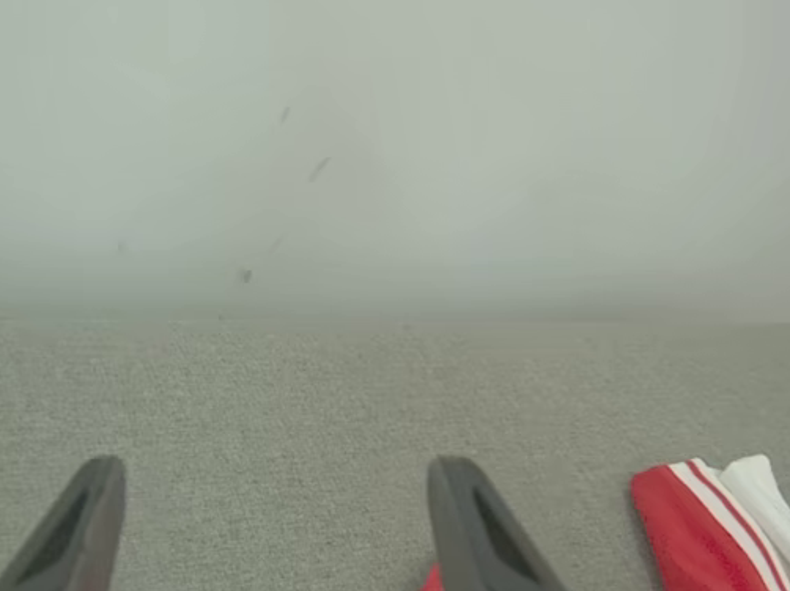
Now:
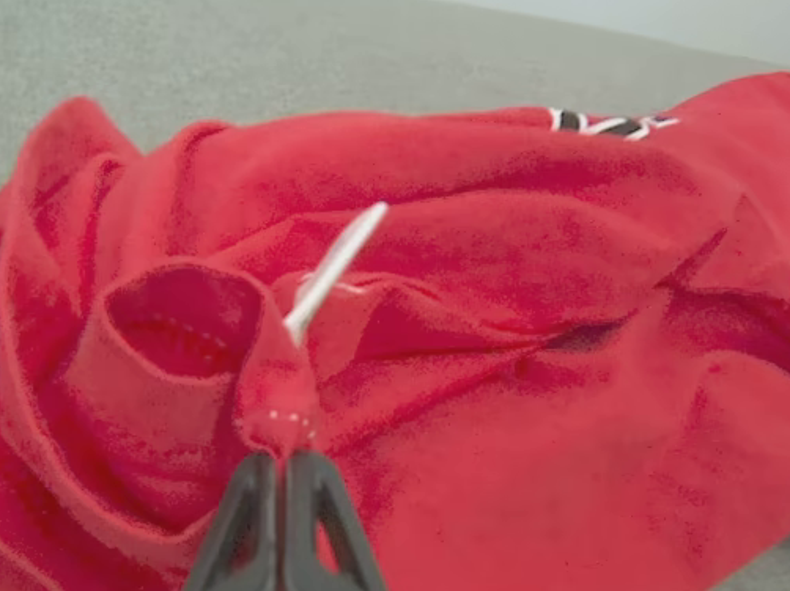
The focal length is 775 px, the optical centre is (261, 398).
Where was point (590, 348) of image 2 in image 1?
out of view
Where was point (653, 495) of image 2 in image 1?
out of view
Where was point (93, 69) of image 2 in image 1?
out of view
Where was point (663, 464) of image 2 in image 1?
out of view
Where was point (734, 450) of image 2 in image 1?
out of view
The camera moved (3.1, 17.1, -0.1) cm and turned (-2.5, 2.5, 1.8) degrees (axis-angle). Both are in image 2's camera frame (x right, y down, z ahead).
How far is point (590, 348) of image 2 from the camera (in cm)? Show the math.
In image 1: out of view, so can't triangulate
Depth by eye ≈ 17.7 cm
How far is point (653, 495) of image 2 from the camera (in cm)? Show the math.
In image 1: out of view, so can't triangulate
Depth by eye ≈ 17.6 cm
